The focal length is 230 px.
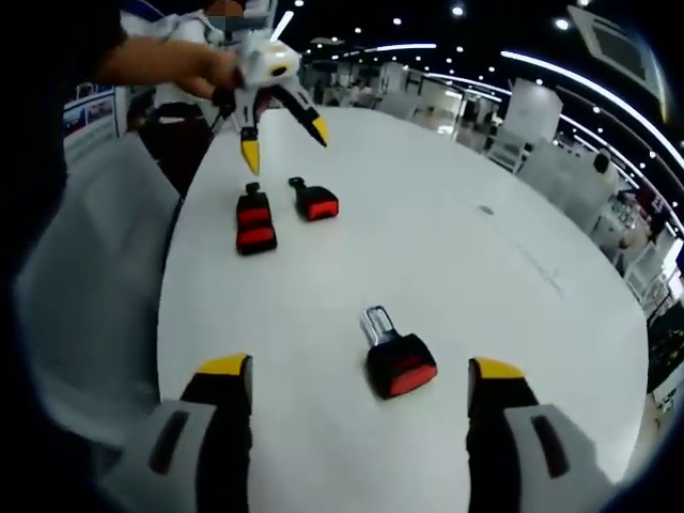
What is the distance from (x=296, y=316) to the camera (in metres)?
0.216

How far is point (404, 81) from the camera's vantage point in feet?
12.674

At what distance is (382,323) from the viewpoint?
215 mm

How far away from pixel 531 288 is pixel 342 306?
1.008ft

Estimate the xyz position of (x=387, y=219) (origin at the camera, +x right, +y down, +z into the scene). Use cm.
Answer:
(6.1, -6.7, 35.3)

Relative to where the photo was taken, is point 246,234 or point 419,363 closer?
point 419,363

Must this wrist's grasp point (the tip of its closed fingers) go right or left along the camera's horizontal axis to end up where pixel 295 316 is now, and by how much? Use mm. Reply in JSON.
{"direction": "left", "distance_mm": 57}

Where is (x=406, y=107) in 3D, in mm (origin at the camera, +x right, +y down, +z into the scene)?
(421, -1132, 1340)

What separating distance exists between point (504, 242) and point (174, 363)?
529mm

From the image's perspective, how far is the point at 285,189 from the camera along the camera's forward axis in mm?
393

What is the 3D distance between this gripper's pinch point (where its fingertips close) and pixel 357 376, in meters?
0.066

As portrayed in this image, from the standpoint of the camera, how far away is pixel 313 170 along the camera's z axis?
0.468 metres

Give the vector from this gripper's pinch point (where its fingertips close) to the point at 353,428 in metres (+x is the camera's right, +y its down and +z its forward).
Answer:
(-0.001, 0.071, 0.020)

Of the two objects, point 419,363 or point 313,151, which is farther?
point 313,151

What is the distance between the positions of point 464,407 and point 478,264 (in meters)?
0.213

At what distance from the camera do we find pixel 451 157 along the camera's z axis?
0.727 m

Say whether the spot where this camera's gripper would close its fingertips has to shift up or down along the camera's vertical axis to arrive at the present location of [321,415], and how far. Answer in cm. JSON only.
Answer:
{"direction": "down", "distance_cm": 6.2}

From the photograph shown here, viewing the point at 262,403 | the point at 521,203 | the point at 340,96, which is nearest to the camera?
the point at 262,403

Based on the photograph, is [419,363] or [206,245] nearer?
[419,363]

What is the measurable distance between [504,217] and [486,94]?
5.260m

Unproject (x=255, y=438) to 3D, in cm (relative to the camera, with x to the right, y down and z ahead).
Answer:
(-7.4, 14.1, 12.7)

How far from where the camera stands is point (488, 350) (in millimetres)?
203

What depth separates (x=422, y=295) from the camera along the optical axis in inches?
9.88

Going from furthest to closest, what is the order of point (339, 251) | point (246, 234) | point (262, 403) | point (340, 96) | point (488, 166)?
point (340, 96)
point (488, 166)
point (339, 251)
point (246, 234)
point (262, 403)

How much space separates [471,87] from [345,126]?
501.6 centimetres

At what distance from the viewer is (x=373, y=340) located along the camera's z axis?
203 mm

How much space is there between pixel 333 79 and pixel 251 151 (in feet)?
17.819
